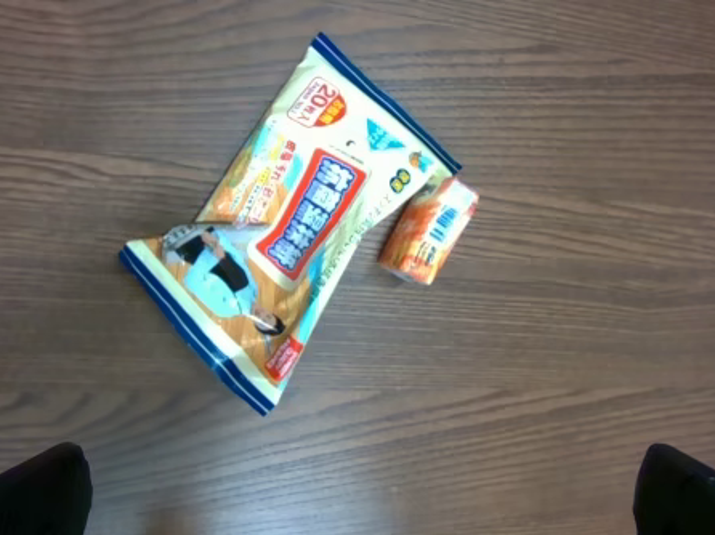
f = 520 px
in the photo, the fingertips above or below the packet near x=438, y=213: below
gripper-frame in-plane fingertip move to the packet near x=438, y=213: right by 0.058 meters and down by 0.038 meters
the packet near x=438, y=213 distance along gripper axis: 0.272 meters
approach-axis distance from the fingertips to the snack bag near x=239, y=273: 0.229 meters
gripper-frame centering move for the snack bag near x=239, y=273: left by 0.071 meters and down by 0.063 meters
